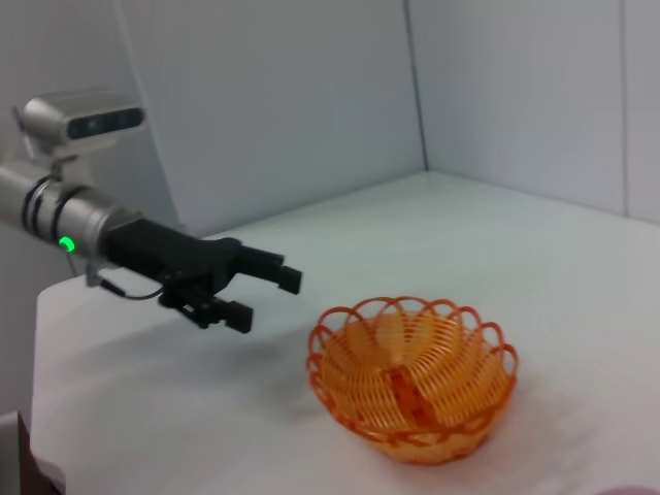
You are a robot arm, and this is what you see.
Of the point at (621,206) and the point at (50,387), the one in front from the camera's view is the point at (50,387).
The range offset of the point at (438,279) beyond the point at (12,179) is 9.5 cm.
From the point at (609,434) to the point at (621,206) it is 35.2 cm.
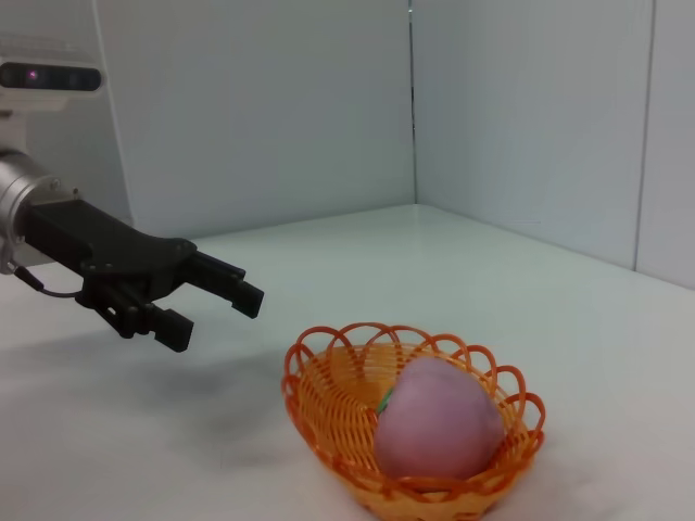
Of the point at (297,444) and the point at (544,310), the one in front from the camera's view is the point at (297,444).
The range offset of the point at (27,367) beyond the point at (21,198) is 8.9 cm.
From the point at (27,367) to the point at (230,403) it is 17.9 cm.
